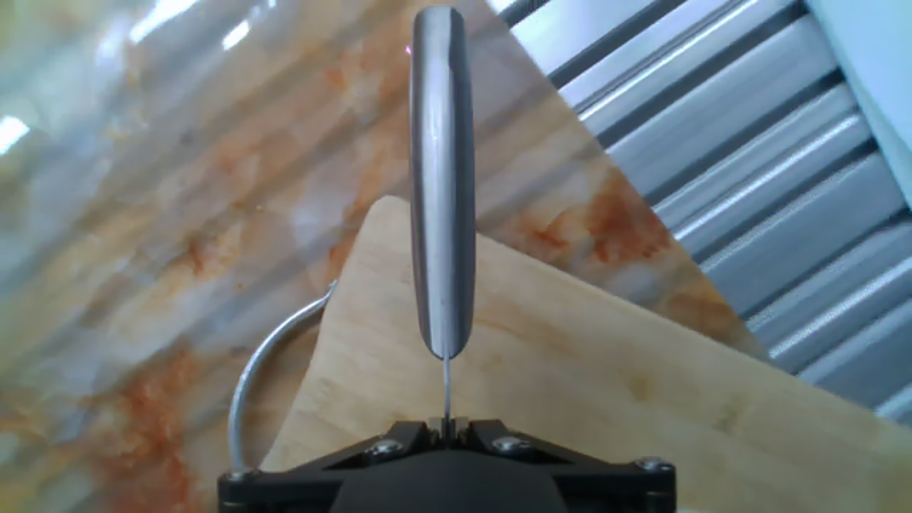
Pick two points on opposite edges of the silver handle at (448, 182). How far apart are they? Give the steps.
True size ~ 1.5 cm
Edges: (412, 183), (473, 182)
Size in the image = sqrt((473 - 412)**2 + (183 - 182)**2) = 61 px
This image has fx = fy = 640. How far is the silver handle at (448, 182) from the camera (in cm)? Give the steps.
Distance = focal length * true size / size in the image = 640 * 1.5 / 61 = 15.7 cm
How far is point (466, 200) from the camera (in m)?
0.156
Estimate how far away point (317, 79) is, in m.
0.332
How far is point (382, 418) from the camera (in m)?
0.324
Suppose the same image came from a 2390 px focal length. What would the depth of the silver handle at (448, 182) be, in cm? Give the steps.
Distance = focal length * true size / size in the image = 2390 * 1.5 / 61 = 58.8 cm
